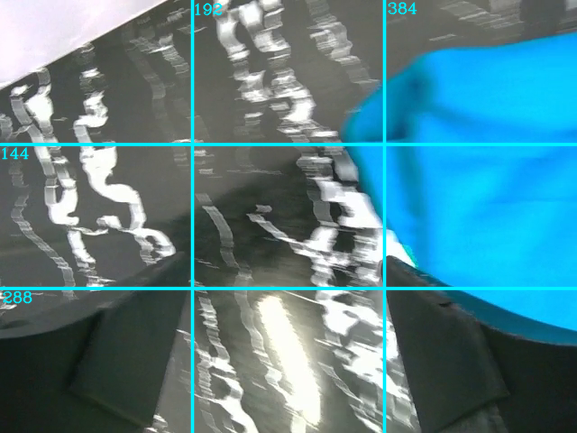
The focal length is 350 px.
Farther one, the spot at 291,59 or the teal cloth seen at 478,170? spot at 291,59
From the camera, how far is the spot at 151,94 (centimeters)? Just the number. 23.8
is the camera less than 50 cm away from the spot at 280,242 yes
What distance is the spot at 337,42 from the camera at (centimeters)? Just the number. 22.1
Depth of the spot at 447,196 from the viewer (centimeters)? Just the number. 19.5
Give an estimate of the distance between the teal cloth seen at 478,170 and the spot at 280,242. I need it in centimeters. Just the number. 12.4
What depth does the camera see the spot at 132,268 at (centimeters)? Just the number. 24.5
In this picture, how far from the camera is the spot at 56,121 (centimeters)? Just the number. 24.8
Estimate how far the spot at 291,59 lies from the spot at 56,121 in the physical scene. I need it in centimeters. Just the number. 17.2
